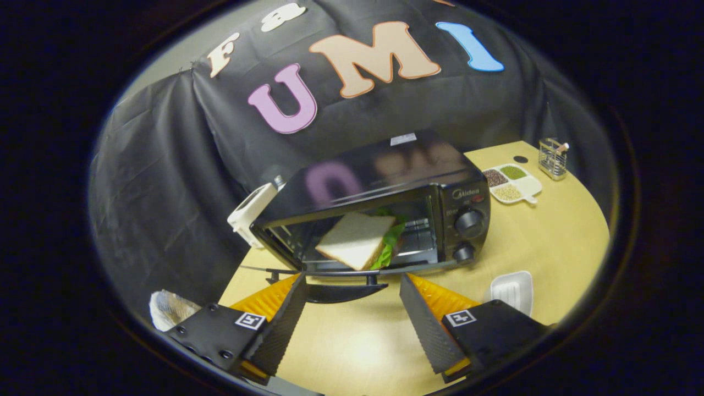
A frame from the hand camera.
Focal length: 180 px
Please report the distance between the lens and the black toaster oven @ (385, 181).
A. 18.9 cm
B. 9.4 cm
A
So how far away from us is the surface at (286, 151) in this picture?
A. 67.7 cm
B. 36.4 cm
A
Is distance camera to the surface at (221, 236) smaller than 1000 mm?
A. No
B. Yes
B
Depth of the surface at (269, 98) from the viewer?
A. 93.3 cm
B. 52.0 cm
B
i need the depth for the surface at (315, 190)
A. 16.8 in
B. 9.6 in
B
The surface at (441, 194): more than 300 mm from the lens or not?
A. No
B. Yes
A
